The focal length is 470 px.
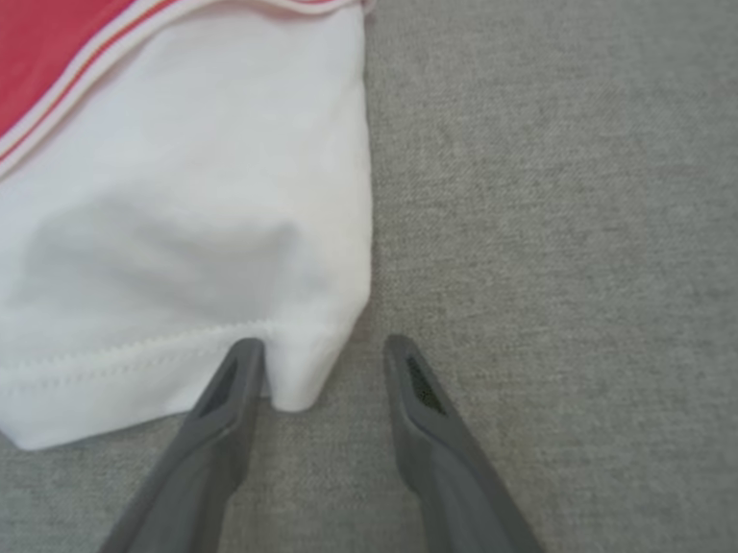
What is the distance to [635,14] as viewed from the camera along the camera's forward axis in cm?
13.7

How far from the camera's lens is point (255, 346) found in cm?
9.9

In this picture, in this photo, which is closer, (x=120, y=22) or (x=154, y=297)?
(x=154, y=297)

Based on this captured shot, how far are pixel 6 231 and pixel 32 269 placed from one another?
0.012 meters

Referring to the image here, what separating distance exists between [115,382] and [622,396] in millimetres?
103

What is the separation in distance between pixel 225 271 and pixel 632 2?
133 millimetres

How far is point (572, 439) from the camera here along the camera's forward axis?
0.274ft

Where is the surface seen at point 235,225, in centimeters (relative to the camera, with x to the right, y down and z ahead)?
(-2.7, -1.0, 9.6)

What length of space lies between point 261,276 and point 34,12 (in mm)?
119

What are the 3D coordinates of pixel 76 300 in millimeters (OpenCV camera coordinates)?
(-64, 5, 99)

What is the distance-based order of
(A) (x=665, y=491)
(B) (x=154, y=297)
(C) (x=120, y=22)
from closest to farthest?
(A) (x=665, y=491) → (B) (x=154, y=297) → (C) (x=120, y=22)

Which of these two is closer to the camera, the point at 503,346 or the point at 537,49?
the point at 503,346

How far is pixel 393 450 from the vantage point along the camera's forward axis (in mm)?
86

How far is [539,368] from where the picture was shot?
0.293ft

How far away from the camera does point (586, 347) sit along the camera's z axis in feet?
0.297

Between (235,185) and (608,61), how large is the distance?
99 millimetres

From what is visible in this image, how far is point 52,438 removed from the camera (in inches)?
3.76

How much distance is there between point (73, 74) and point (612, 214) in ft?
0.445

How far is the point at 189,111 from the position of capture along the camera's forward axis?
0.369 ft

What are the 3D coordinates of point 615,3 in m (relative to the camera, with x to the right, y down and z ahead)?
(0.068, -0.075, 0.141)

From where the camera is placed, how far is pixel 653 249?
0.099 metres

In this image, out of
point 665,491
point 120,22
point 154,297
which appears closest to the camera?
point 665,491

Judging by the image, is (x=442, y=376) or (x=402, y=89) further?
(x=402, y=89)
